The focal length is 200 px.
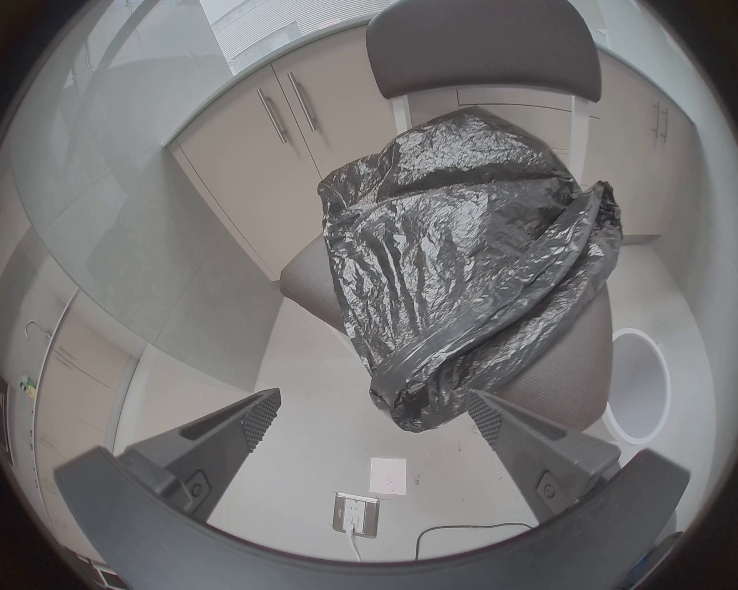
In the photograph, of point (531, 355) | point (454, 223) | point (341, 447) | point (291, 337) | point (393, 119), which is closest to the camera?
point (531, 355)

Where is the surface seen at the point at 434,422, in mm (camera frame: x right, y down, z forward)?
(40, 78, 106)

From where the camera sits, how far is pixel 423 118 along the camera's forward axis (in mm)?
348

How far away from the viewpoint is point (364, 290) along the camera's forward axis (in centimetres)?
17.9

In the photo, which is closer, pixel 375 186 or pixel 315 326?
pixel 375 186

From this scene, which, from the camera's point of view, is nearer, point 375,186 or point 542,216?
point 542,216

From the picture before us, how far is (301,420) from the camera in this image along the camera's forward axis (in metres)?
0.54

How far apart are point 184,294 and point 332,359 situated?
1.659 ft

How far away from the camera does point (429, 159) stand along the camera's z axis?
0.779 feet

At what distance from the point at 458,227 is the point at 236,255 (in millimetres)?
747

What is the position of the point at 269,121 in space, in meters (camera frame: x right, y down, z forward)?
(-0.239, -0.417, 0.353)

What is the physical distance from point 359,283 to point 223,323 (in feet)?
2.03

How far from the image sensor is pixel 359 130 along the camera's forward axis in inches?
15.06

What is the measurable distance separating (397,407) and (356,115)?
1.752 feet

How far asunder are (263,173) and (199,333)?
501 mm

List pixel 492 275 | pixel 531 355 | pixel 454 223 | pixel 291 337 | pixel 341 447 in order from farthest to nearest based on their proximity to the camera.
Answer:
1. pixel 291 337
2. pixel 341 447
3. pixel 454 223
4. pixel 492 275
5. pixel 531 355

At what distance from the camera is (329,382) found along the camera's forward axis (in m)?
0.60

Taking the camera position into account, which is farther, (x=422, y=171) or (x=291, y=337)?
(x=291, y=337)

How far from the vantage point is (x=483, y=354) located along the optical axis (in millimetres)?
115

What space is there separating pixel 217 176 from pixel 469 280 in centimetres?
70.2

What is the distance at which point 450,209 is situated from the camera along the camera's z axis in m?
0.19

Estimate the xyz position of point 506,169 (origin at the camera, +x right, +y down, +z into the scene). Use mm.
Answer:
(166, -153, 188)

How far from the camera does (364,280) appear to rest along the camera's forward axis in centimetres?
18.4
